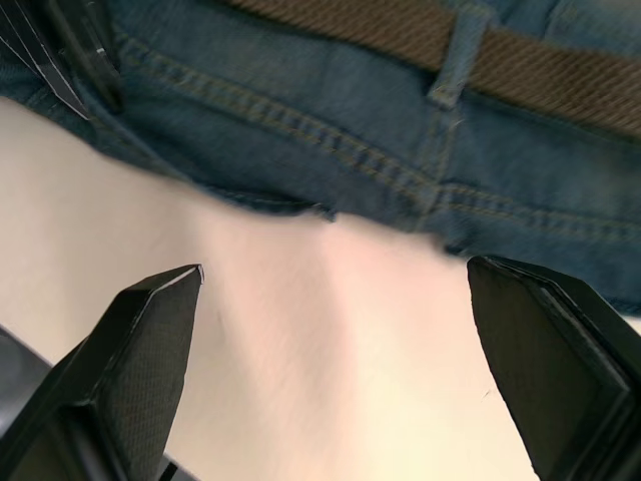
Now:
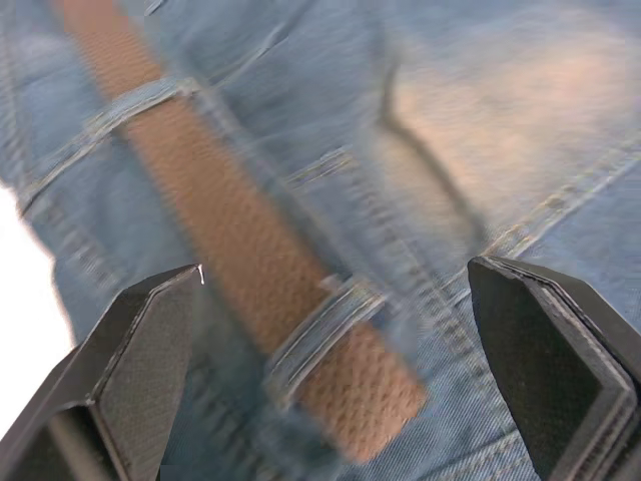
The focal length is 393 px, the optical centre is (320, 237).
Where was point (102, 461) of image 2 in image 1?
on the gripper
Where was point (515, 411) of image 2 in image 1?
on the gripper
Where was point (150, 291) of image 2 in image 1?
on the gripper
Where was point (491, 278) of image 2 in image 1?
on the gripper
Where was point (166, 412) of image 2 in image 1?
on the gripper
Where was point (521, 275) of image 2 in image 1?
on the gripper
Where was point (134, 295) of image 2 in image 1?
on the gripper
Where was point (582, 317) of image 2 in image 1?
on the gripper
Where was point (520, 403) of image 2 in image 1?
on the gripper
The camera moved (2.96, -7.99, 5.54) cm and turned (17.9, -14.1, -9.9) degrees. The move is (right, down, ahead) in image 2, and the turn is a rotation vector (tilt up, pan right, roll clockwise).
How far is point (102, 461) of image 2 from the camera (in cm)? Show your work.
Match in image 1: it moves with the camera, so can't triangulate
Depth by eye ≈ 6.2 cm
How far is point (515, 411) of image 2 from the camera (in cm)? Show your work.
Match in image 1: it moves with the camera, so can't triangulate
Depth by eye ≈ 8.0 cm
